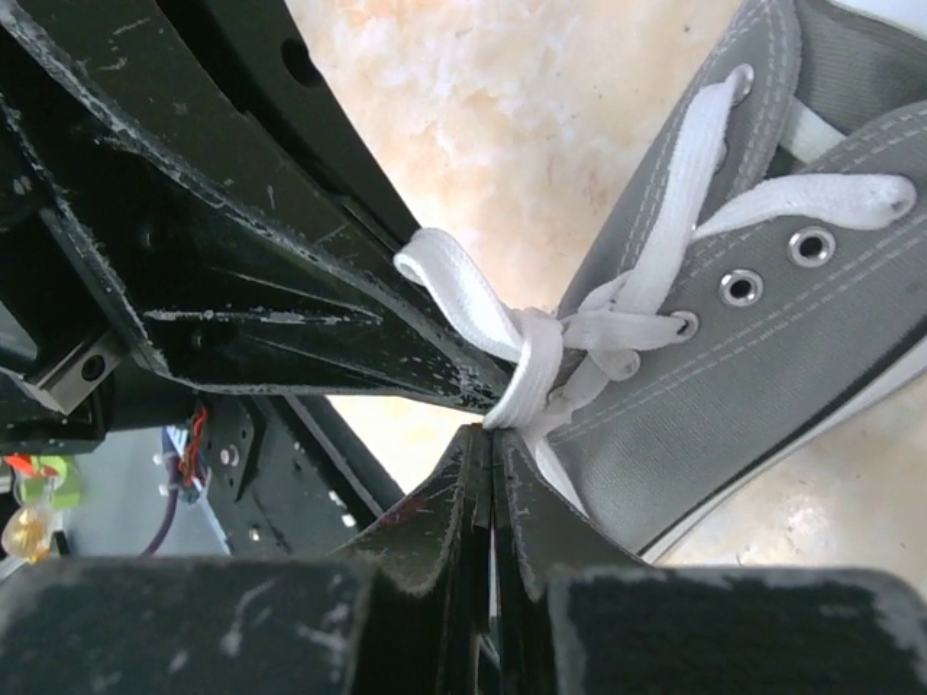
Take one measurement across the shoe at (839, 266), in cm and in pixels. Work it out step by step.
Physical size ≈ 8.9 cm
Edges: (701, 67), (915, 375)
Size in pixels = √((915 − 701)² + (375 − 67)²) = 375 px
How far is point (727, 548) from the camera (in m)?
0.195
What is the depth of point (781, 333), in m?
0.142
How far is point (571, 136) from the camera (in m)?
0.229
